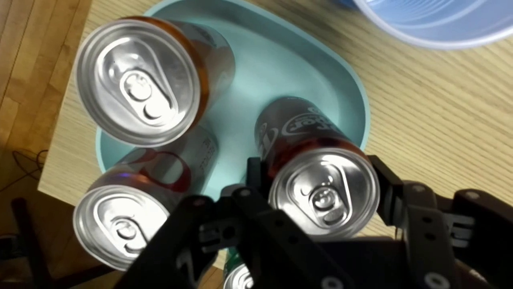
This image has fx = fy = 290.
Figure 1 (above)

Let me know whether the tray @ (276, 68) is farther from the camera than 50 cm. No
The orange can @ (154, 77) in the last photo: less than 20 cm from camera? Yes
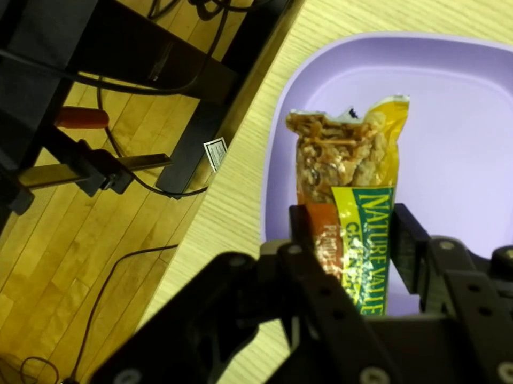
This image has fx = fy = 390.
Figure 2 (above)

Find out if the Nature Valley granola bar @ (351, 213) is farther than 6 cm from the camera Yes
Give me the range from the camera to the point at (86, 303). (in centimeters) Around 114.7 cm
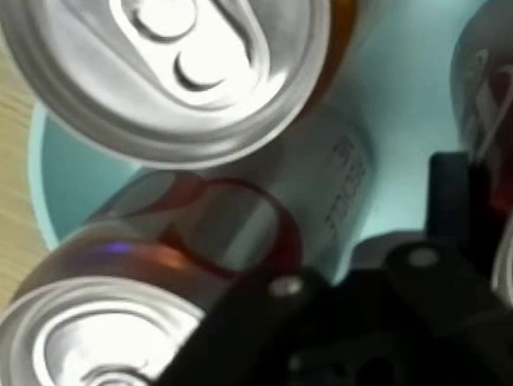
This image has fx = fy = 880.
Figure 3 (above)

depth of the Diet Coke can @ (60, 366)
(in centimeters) Around 17.6 cm
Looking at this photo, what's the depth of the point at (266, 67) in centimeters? Around 14.1 cm
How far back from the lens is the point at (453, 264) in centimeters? Around 12.1 cm
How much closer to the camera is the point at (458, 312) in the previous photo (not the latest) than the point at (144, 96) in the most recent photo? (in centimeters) 6.0 cm
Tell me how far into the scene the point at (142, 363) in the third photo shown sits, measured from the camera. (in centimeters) Around 17.1 cm
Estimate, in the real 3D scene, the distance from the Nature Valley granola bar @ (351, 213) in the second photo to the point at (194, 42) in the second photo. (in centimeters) Around 92.0 cm
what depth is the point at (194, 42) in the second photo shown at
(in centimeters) Around 96.9 cm
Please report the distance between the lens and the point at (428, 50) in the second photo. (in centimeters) Around 23.1 cm
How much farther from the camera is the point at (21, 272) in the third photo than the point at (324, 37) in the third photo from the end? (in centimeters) 9.6 cm
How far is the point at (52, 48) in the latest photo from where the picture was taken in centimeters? Around 14.9 cm
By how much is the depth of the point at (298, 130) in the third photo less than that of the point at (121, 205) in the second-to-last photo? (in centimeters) 85.1 cm
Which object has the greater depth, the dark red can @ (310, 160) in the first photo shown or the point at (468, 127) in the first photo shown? The point at (468, 127) in the first photo shown
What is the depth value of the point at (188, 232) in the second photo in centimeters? Around 29.6 cm
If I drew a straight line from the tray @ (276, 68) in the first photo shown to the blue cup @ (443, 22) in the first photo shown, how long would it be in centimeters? Around 11.8 cm
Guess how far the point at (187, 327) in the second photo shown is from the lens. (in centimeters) Around 9.3 cm
